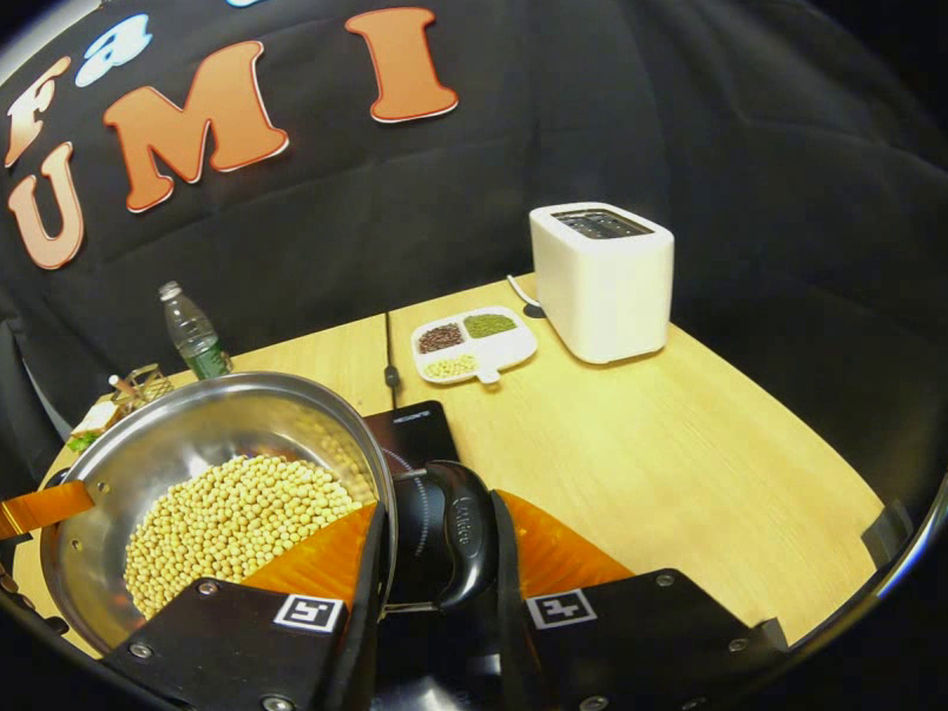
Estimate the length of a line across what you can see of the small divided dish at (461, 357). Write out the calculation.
Actual size ≈ 15.0 cm
Opposite edges: (416, 363), (532, 333)
Apparent size = √((532 - 416)² + (363 - 333)²) = 120 px
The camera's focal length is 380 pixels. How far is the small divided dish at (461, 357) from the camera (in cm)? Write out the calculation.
Depth = focal length · actual size / apparent size = 380 · 15.0 / 120 = 47.5 cm
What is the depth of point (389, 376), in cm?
44.0
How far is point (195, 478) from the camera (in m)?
0.225
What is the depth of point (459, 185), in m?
0.619
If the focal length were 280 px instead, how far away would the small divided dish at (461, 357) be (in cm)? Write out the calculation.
Depth = focal length · actual size / apparent size = 280 · 15.0 / 120 = 35.0 cm
